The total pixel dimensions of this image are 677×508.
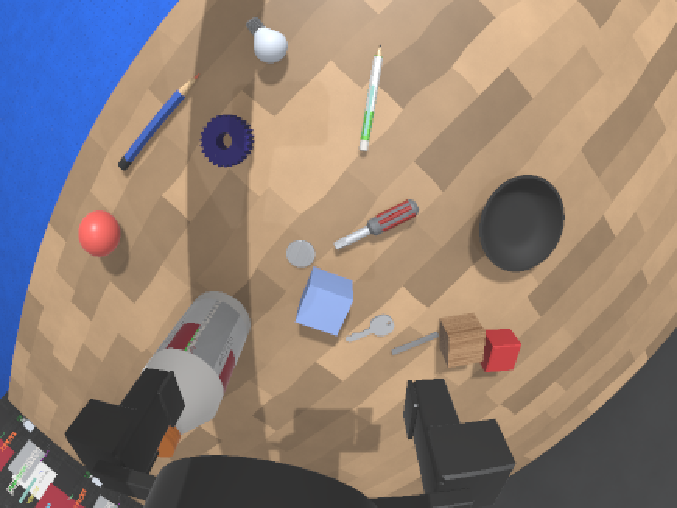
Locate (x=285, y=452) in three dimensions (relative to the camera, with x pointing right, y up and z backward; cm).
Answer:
(-6.9, -25.4, -39.6)

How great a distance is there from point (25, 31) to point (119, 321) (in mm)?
1343

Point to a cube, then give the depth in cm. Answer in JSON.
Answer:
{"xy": [326, 301], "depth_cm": 27.5}

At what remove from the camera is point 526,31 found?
0.744 feet

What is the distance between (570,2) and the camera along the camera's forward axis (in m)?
0.211

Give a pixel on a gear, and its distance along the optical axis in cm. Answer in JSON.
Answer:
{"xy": [218, 145], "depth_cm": 25.5}

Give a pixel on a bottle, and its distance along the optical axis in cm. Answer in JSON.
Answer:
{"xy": [201, 359], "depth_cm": 22.9}

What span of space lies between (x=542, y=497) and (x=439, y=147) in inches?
20.85

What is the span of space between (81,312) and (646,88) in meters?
0.675

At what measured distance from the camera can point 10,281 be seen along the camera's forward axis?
1.089 metres

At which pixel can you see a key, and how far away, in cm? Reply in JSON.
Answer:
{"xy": [375, 328], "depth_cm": 32.2}

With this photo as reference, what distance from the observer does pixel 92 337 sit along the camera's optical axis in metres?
0.342

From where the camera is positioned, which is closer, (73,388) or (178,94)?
(178,94)

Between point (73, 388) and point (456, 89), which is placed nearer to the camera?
point (456, 89)

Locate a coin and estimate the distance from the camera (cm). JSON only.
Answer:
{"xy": [301, 253], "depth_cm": 29.8}

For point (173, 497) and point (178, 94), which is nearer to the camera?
point (173, 497)

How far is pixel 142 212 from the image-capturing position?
0.288 metres

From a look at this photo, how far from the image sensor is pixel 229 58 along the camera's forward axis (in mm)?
242

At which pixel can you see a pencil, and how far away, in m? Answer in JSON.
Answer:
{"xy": [371, 100], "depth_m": 0.248}

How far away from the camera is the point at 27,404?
41.0 centimetres

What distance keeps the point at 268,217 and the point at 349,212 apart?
68 mm

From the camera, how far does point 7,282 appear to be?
43.03 inches

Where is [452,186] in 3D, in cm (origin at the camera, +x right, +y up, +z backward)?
(9.5, 5.6, -27.8)
